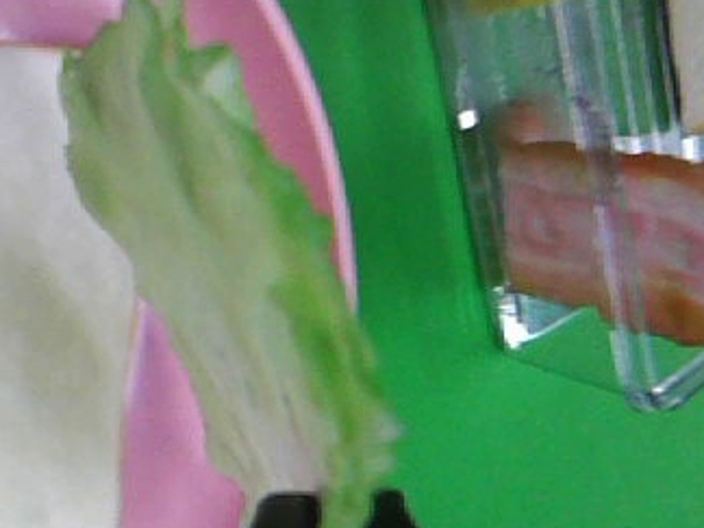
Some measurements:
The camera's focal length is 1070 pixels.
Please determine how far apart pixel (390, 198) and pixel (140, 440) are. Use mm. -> 93 millimetres.
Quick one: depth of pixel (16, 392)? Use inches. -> 6.9 inches.
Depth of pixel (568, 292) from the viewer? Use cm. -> 26.9 centimetres.
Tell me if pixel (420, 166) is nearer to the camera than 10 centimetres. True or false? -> False.
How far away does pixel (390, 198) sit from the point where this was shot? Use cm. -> 26.8 centimetres.
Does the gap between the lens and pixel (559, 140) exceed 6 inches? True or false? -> True.
